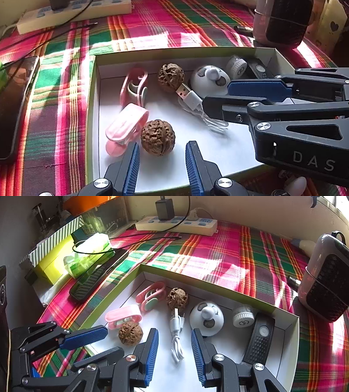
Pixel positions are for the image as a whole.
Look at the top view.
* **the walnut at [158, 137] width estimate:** 0.03 m
